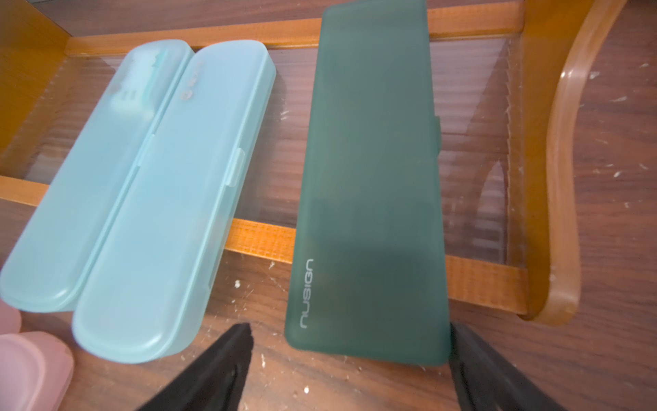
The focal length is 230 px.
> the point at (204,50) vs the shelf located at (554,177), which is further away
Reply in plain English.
Of the pair the point at (204,50) and the shelf located at (554,177), the one farther out is the point at (204,50).
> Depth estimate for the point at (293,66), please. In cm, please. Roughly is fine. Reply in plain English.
The distance from the camera to the point at (293,66) is 21 cm.
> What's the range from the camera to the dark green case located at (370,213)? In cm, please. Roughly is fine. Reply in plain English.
The dark green case located at (370,213) is at a depth of 11 cm.
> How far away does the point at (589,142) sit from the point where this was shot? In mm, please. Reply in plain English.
In camera coordinates, the point at (589,142) has a depth of 140 mm.
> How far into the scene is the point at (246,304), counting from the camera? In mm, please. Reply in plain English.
The estimated depth of the point at (246,304) from the camera is 158 mm.
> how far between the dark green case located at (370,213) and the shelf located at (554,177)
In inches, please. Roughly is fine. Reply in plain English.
distance from the dark green case located at (370,213) to the shelf located at (554,177) is roughly 3 in
